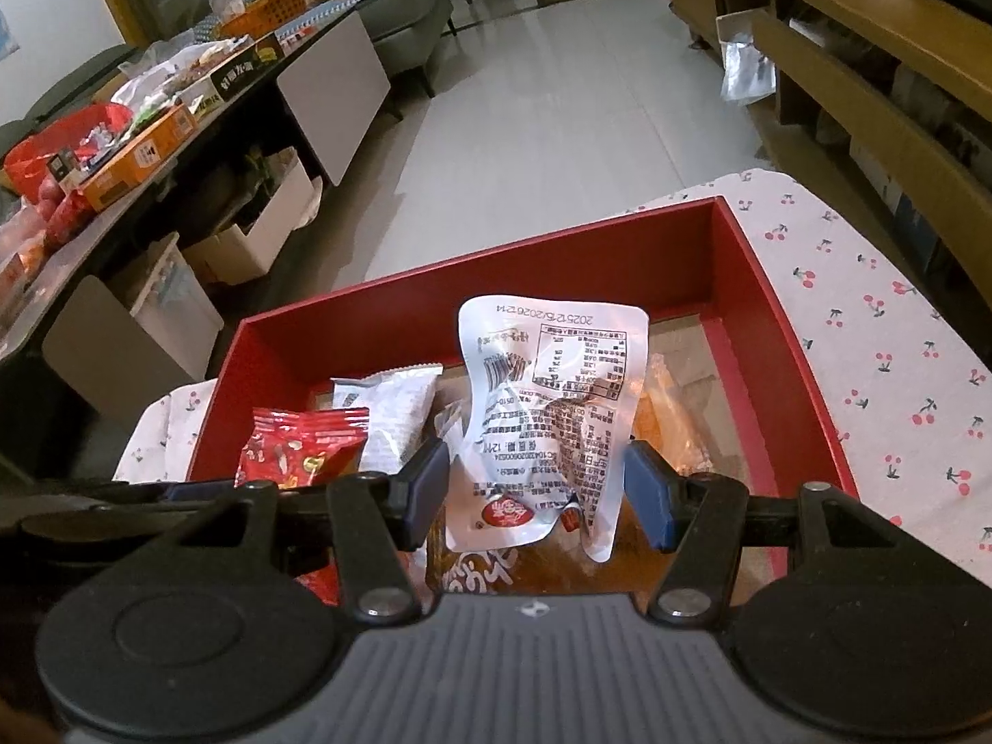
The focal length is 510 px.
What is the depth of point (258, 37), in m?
1.25
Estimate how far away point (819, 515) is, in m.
0.07
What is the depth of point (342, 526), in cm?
7.4
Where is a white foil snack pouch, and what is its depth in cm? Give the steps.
Pixel: (554, 371)
Edges: (469, 422), (630, 434)
Apparent span = sqrt((630 - 469)^2 + (434 - 422)^2) = 161 px
Physical span ≈ 4.7 cm
Depth = focal length * physical span / apparent span = 510 * 4.7 / 161 = 14.9 cm
